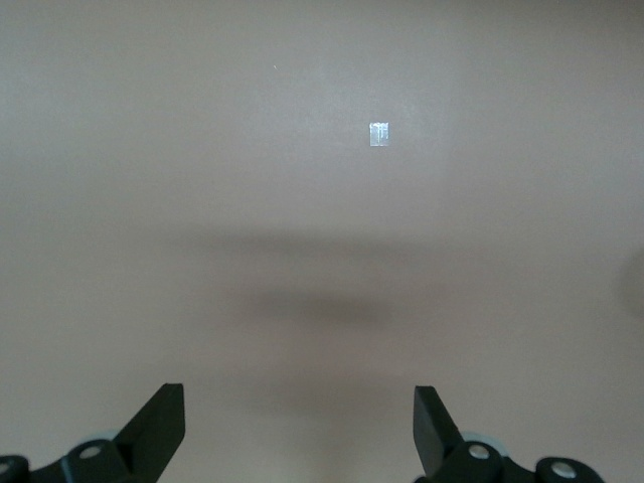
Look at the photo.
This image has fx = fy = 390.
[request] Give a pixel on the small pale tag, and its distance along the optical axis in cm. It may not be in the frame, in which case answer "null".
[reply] (379, 133), 52 cm
